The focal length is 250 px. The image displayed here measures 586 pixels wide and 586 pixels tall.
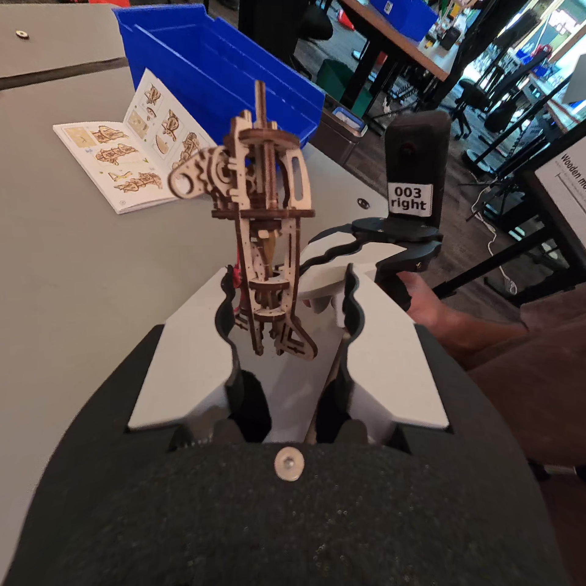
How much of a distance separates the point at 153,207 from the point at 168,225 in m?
0.034

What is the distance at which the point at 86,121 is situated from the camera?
0.364 m

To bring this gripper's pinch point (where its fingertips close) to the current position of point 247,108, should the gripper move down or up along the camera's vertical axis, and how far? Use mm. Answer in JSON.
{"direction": "up", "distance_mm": 258}

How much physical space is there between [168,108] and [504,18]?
298.6cm

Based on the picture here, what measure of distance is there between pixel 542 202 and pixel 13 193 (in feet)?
2.542

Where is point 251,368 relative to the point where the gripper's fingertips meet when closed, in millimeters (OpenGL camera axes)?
(-49, -103, -138)

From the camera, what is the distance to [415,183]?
8.12 inches

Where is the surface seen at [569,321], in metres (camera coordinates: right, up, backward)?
(0.272, -0.028, -0.242)

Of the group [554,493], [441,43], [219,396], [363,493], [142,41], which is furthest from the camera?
[441,43]

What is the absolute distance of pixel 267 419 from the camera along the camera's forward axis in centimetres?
27.1

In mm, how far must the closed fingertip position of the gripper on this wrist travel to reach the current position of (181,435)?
109

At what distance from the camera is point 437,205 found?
21.2cm

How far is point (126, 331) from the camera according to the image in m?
0.258

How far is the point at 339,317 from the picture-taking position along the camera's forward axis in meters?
0.179

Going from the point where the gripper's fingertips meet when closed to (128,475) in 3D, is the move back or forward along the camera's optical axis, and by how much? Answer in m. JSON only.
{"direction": "back", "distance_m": 0.101}

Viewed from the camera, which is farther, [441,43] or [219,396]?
[441,43]

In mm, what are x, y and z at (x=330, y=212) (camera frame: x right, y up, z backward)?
(74, 158, -486)

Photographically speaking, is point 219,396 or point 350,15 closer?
point 219,396

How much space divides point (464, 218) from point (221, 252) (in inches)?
103.12

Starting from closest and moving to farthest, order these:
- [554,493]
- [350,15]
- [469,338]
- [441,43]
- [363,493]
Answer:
[363,493] < [554,493] < [469,338] < [350,15] < [441,43]

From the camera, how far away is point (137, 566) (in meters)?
0.038

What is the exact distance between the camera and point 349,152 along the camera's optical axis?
1.434 m

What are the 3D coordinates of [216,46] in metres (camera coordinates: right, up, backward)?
(-0.154, 0.497, -0.495)

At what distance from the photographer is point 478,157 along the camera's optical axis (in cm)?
290.8

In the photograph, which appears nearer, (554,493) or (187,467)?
(187,467)

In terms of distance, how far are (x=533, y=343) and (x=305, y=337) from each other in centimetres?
24.9

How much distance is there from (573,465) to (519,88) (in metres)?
4.884
